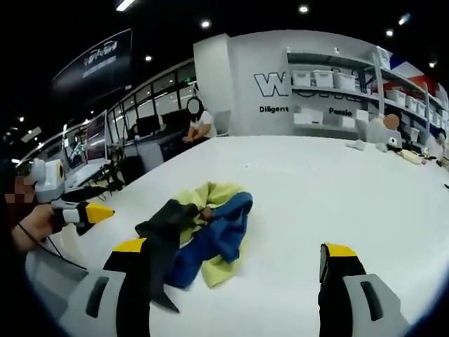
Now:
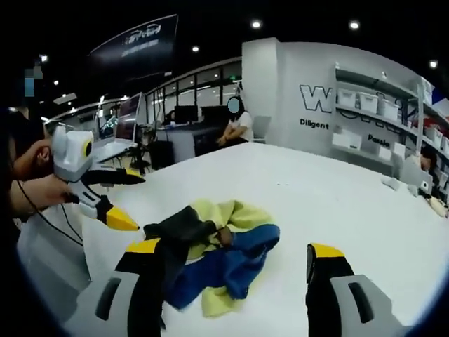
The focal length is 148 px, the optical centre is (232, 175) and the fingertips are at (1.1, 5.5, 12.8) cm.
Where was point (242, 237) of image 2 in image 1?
[221, 208]
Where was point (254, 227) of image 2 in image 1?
[229, 198]
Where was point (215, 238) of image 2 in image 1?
[199, 219]
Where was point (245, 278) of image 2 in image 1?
[234, 240]
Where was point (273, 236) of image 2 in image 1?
[247, 200]
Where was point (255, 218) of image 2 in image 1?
[228, 192]
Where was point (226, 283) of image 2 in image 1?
[219, 251]
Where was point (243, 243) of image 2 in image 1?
[223, 211]
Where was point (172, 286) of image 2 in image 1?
[171, 269]
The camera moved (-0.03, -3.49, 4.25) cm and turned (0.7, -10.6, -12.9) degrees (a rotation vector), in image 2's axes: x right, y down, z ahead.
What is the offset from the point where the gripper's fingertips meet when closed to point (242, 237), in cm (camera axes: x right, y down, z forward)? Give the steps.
Same point in image 1: (221, 208)
Lens distortion: too large to triangulate
Depth by eye ~ 21.0 cm
Right of the camera ~ 1.5 cm
Down from the camera ~ 9.4 cm
From the fingertips = (right, down, depth) - fingertips = (1.5, 9.4, 21.0) - (1.1, 5.5, 12.8) = (0.4, 3.9, 8.2) cm
Is that point where the fingertips would close? no
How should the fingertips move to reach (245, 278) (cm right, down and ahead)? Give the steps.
Same point in image 1: (234, 240)
Lens distortion: too large to triangulate
Depth by eye ~ 16.4 cm
Right of the camera ~ 1.7 cm
Down from the camera ~ 13.8 cm
From the fingertips = (right, down, depth) - fingertips = (1.7, 13.8, 16.4) - (1.1, 5.5, 12.8) = (0.6, 8.3, 3.6) cm
Is that point where the fingertips would close? no
